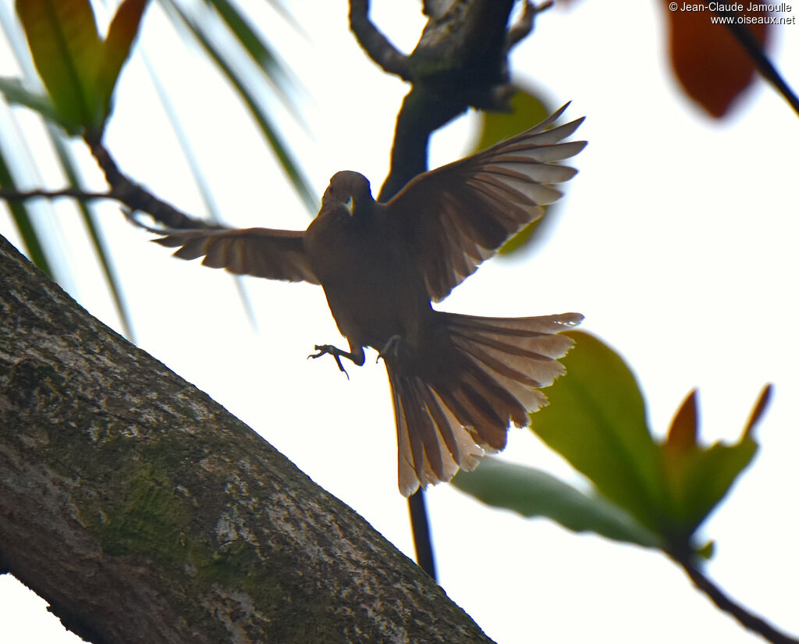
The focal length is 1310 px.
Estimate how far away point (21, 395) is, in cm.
72.9
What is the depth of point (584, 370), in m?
0.838
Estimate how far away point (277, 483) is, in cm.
74.3
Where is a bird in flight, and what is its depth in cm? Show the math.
Location: (417, 273)
Opposite edges: (337, 174), (526, 424)
Size in the image = sqrt((526 - 337)**2 + (424 - 174)**2) = 313 px
Real size ~ 23.2 cm
Distance from the camera = focal length * real size / size in the image = 1310 * 23.2 / 313 = 97.1 cm
